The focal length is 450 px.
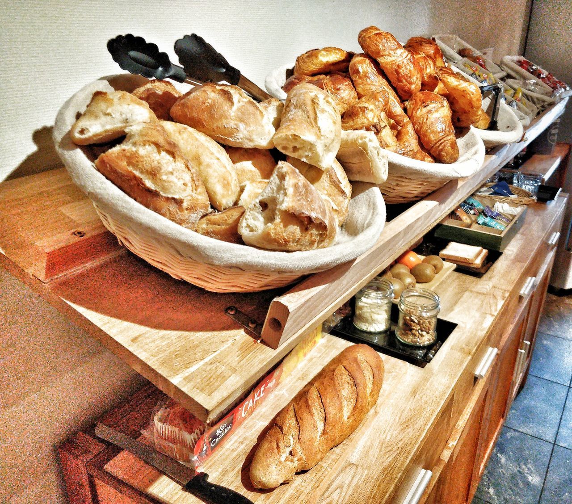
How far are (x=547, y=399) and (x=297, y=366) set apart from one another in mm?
2250

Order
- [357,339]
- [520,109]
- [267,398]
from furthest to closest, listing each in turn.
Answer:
1. [520,109]
2. [357,339]
3. [267,398]

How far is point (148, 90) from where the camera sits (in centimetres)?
69

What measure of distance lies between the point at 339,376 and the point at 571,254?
331 centimetres

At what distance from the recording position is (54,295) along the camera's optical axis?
2.00ft

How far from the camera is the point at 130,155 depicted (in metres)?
0.51

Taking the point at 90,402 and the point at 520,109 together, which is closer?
the point at 90,402

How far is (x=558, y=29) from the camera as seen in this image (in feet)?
11.8

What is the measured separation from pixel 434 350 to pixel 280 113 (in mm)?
739

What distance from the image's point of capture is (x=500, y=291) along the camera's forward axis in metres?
1.41

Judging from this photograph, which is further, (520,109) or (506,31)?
(506,31)

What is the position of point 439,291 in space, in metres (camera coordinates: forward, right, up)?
(1.40, 0.48, -0.13)

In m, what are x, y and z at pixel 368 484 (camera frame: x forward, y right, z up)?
(0.79, 0.15, -0.41)

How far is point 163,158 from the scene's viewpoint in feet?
1.69

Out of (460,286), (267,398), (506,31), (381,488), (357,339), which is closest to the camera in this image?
(381,488)

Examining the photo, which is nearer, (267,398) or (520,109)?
(267,398)

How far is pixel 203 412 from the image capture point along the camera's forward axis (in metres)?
0.50

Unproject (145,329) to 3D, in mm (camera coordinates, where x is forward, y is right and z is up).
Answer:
(585, -185, -101)

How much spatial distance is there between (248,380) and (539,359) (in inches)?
117

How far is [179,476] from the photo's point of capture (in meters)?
0.76

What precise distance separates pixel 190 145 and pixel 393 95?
1.96ft

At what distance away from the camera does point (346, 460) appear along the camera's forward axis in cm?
83

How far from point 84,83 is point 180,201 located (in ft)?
1.66
